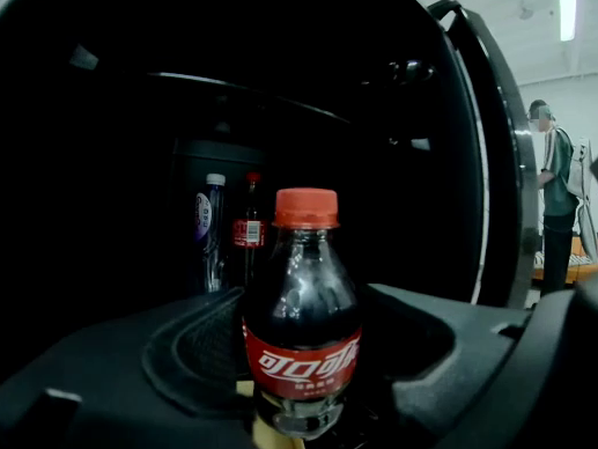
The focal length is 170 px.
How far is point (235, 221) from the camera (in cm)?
27.6
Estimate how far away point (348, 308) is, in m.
0.093
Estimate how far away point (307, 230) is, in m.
0.099
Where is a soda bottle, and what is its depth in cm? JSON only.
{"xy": [300, 309], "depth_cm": 8.4}
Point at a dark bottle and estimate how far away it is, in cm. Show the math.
Pixel: (249, 225)
Edge pixels: (232, 228), (267, 230)
Apparent span = sqrt((267 - 232)**2 + (230 - 228)**2) = 35 px
Real span ~ 5.8 cm
Distance = focal length * real span / apparent span = 170 * 5.8 / 35 = 28.2 cm
